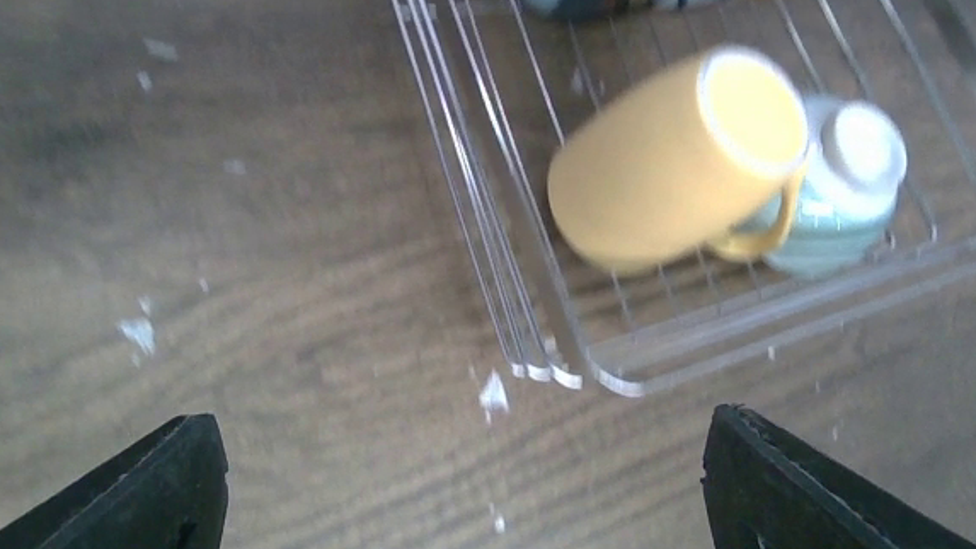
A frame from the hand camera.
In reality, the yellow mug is 11.3 cm wide.
